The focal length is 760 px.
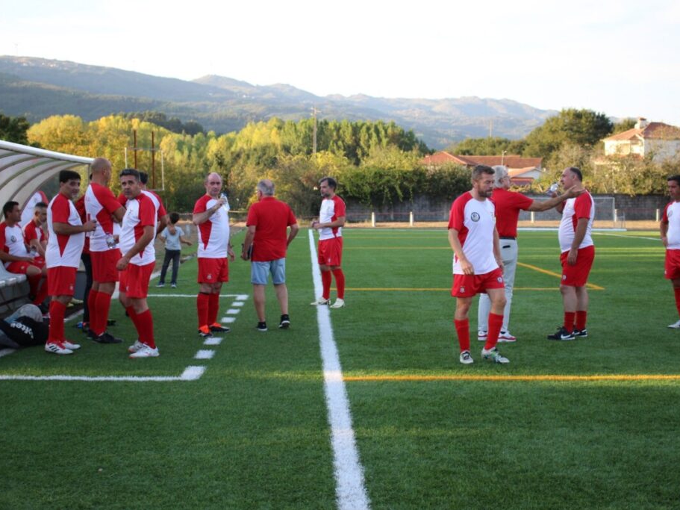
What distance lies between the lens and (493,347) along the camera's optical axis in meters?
7.60

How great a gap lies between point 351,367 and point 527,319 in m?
4.00

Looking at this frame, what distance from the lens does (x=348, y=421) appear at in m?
5.57

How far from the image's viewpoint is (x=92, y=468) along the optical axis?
460 cm

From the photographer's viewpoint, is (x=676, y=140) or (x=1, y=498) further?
(x=676, y=140)

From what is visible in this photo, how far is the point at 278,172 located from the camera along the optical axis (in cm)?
5927

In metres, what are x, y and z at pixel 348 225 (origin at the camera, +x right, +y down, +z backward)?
(0.64, -2.11, -53.47)

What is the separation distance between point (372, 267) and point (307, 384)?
12740mm

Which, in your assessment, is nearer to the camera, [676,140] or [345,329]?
[345,329]

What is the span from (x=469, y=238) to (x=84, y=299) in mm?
5800

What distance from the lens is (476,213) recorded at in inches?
287

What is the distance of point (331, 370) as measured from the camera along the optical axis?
732cm

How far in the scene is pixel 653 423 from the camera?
5.46 meters

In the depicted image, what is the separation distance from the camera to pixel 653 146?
64.1 meters

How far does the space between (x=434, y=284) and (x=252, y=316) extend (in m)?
5.51

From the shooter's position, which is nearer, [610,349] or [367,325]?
[610,349]

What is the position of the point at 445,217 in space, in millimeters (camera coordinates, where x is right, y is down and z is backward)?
(8081, -2865, -57844)

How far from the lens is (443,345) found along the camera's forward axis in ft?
28.3

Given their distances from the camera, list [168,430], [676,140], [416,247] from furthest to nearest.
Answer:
1. [676,140]
2. [416,247]
3. [168,430]

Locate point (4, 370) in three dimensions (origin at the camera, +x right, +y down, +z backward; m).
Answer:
(-3.21, 1.11, -7.27)

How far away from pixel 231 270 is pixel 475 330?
10118mm

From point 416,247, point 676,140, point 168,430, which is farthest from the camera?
point 676,140

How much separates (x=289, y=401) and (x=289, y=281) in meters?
10.1
